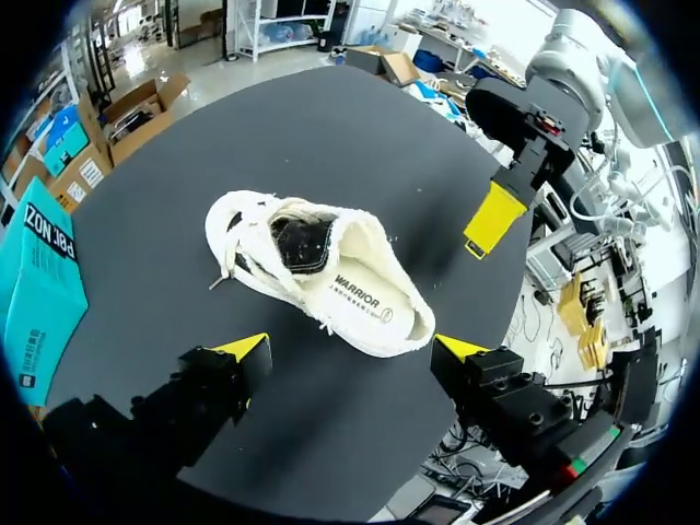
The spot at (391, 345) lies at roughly 202 mm from the camera.
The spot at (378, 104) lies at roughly 441 mm from the camera.
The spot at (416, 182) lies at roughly 353 mm from the camera.
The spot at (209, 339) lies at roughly 196 mm from the camera.
